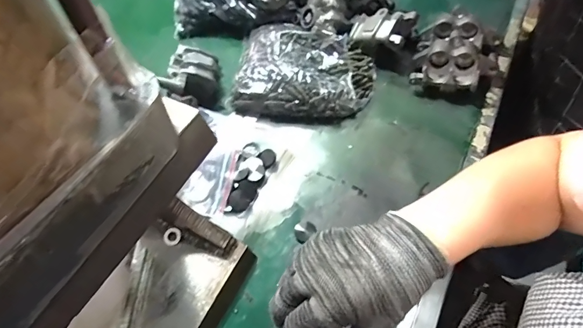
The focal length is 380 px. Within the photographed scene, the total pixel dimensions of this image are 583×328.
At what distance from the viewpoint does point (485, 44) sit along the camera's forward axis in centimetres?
56.4

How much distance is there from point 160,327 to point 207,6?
1.574ft

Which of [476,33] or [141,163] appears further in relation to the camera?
[476,33]

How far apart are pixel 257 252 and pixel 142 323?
0.422ft

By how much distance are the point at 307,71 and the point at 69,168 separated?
410 millimetres

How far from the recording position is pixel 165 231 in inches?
15.84

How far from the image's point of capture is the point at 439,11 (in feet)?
2.21

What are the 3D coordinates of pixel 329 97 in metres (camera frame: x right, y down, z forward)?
(0.051, -0.087, 0.500)

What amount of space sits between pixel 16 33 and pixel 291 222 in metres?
0.34

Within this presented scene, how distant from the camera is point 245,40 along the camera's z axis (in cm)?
62.7

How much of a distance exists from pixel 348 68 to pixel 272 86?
4.67 inches

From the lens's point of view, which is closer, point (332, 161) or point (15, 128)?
point (15, 128)

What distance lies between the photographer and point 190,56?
0.54m

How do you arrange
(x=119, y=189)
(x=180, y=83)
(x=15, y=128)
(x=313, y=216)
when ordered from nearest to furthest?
(x=15, y=128) → (x=119, y=189) → (x=313, y=216) → (x=180, y=83)

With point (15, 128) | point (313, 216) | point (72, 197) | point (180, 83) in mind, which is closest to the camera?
point (15, 128)

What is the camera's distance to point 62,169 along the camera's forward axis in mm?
148

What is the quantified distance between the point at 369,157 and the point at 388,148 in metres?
0.03

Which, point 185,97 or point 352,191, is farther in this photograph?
point 185,97

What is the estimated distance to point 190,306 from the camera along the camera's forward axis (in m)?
0.36

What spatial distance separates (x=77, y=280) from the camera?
187mm

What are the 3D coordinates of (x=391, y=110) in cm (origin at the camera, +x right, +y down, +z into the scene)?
(13.6, -7.2, 51.4)

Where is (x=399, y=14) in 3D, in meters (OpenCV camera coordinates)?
(0.156, -0.216, 0.548)

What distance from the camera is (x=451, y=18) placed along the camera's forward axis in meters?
0.56
